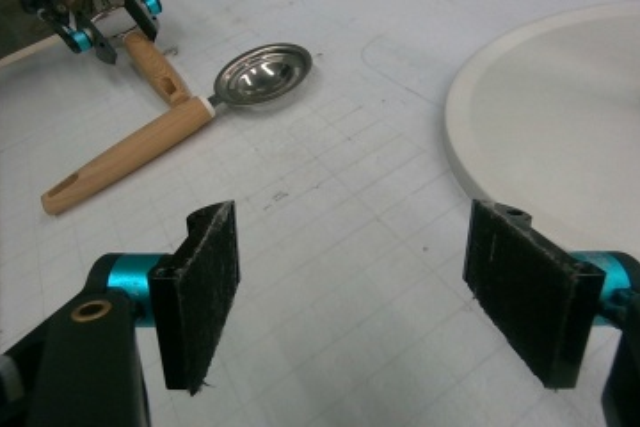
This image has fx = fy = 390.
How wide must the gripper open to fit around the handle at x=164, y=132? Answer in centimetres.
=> 1.9 centimetres
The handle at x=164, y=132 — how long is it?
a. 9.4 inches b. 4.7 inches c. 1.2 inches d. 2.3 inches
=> b
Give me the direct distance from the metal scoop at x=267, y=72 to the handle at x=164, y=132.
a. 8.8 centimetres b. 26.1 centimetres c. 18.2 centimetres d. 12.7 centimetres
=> a
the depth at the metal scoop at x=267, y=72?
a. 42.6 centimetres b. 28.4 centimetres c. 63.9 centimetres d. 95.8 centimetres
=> b
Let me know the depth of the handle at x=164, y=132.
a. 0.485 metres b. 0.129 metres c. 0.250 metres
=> c
